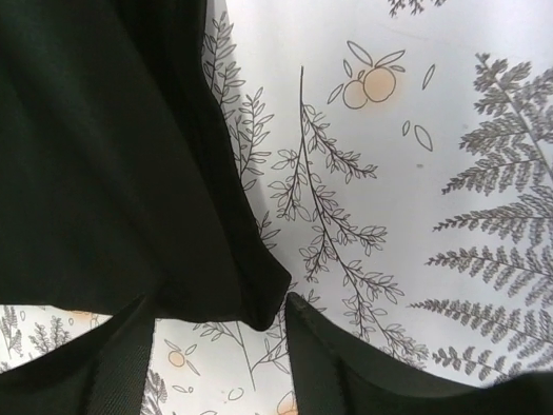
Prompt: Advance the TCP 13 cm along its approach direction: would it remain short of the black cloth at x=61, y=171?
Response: No

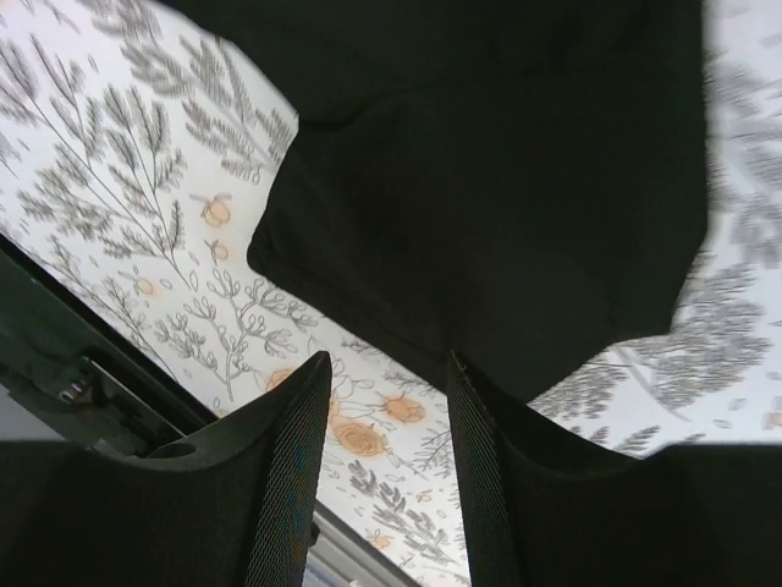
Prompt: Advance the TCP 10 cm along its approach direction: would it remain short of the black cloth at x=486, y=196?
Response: No

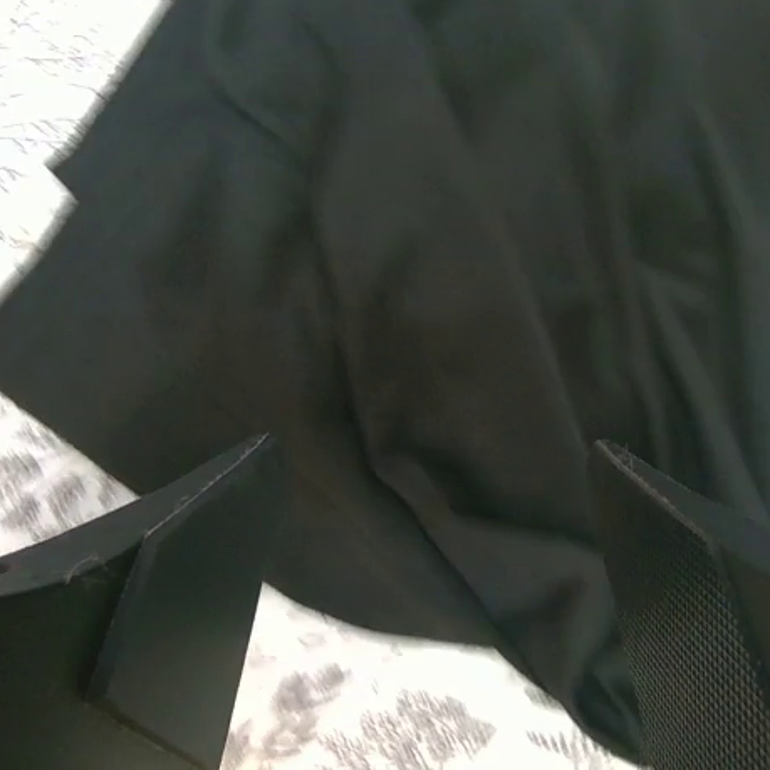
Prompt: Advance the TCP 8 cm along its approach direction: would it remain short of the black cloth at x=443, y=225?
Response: Yes

